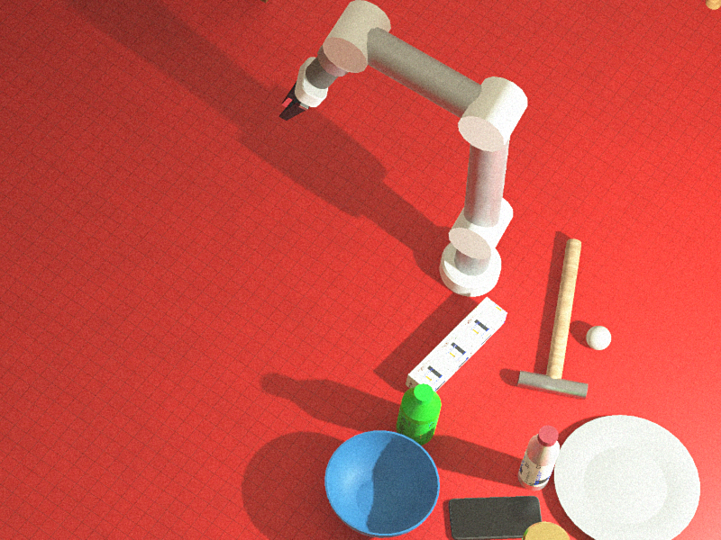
[INFO] Euclidean distance the box at (458,346) to the bottle at (539,459): 0.3 meters.
[INFO] the plate at (626,480) camera distance: 3.3 meters.
[INFO] distance camera to the bottle at (539,459): 3.2 meters.
